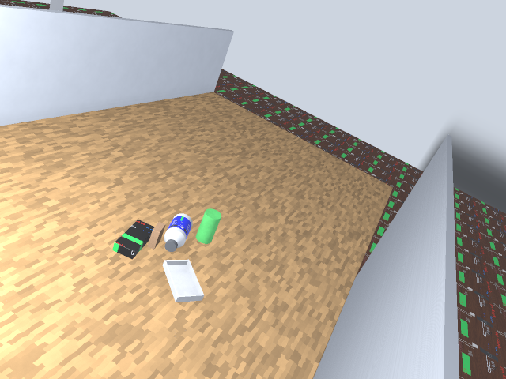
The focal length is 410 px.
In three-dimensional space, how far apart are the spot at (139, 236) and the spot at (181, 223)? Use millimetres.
114
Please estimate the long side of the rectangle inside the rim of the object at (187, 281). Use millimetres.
113
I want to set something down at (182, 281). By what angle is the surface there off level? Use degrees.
0
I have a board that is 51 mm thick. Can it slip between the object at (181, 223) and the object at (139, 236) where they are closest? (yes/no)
no
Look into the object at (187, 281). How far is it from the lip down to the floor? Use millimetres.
13
